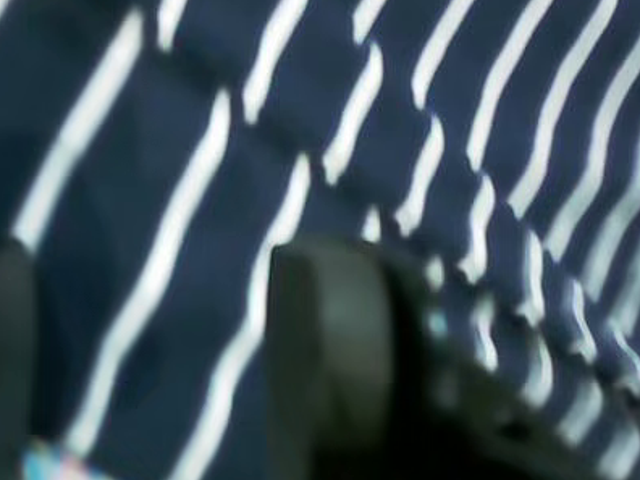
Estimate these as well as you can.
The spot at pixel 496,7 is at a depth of 28.3 centimetres.
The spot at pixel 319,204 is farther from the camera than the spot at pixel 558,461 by 14.3 centimetres.
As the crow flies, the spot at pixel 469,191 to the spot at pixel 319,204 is 6.3 centimetres.
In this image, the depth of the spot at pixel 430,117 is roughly 25.9 centimetres.
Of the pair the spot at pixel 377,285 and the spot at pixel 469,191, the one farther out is the spot at pixel 469,191.
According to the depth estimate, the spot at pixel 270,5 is 21.8 centimetres from the camera.
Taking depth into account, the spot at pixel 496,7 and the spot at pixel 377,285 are 20.3 centimetres apart.
